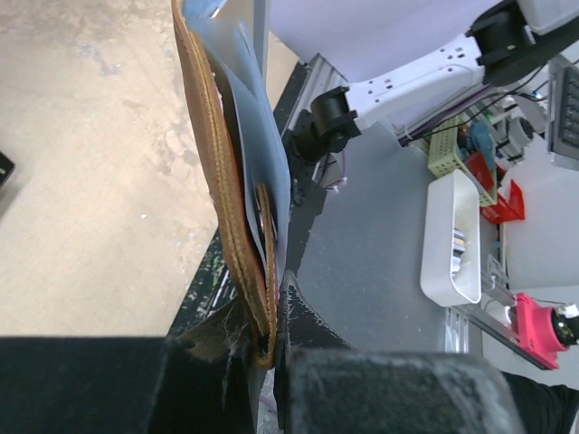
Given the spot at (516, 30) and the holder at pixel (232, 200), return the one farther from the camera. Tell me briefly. The spot at (516, 30) lies farther out.
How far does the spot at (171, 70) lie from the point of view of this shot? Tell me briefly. The depth is 574 mm.
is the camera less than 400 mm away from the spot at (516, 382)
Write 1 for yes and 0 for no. 0
